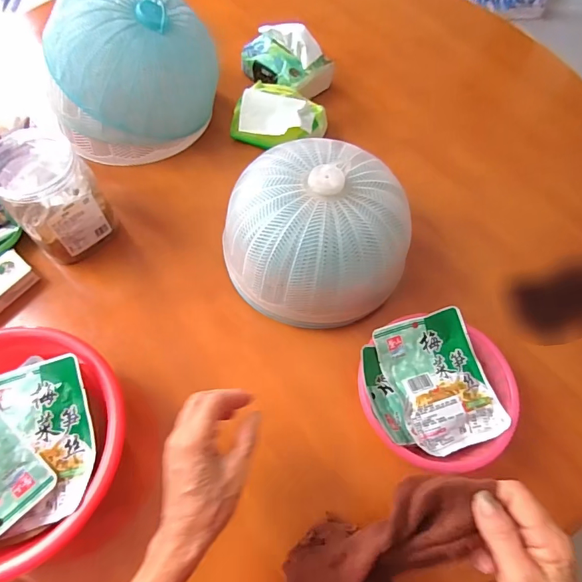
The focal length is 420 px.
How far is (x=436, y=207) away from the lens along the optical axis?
25.13 inches

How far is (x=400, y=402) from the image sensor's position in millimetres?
464

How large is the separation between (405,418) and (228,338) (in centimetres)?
23.5

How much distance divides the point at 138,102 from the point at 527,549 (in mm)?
643

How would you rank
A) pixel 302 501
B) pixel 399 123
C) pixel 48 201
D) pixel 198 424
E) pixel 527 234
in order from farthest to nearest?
pixel 399 123, pixel 527 234, pixel 48 201, pixel 302 501, pixel 198 424

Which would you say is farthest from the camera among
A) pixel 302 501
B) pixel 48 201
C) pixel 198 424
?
pixel 48 201

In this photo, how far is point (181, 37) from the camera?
0.60m

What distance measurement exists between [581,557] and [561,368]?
1.35 meters

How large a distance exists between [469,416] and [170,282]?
15.96 inches

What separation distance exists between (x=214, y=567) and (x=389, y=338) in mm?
303

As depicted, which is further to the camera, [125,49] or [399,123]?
[399,123]

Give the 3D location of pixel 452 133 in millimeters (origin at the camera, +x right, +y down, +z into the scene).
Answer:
(273, -267, 715)

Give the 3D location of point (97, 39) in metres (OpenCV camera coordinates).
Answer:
(-0.252, -0.328, 0.551)

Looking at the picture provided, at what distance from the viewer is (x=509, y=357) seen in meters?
0.53

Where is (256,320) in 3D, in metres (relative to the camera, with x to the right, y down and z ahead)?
(-0.045, 0.038, 0.548)

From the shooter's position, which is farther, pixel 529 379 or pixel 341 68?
pixel 341 68

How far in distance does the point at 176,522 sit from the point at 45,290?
379mm

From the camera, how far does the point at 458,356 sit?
491 mm

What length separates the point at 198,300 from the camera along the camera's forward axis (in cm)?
56.5

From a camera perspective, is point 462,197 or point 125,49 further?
point 462,197

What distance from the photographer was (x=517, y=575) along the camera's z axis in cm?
28.2

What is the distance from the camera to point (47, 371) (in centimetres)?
43.1

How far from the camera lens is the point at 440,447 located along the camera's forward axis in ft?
1.48
